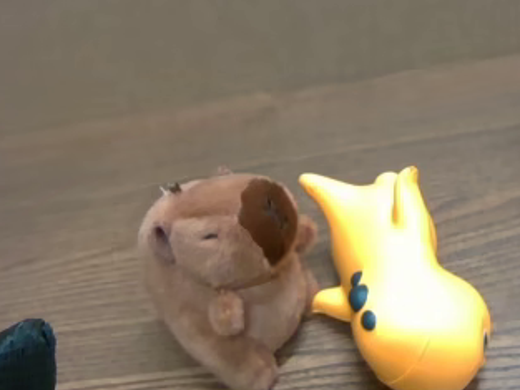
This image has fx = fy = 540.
One person says the yellow toy is left of the brown plush animal in the camera view; another says right. Which word did the mistaken person use: left or right?
Answer: Left
After a horizontal mirror of the image, is the yellow toy found to the right or left of the brown plush animal?
Answer: Left
